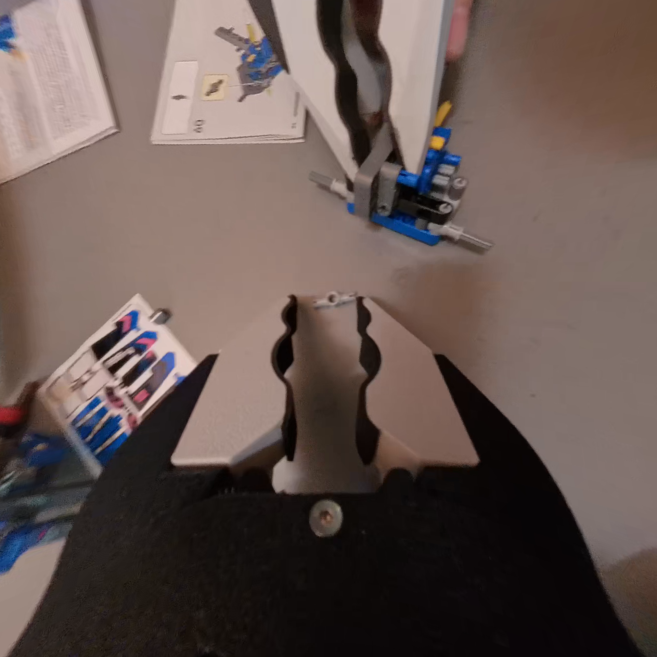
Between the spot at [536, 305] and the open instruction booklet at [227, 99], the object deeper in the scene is the open instruction booklet at [227, 99].
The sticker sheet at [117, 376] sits 0.165 meters from the camera.
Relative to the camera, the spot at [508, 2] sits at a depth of 0.168 meters.
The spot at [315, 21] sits 0.108 meters from the camera.
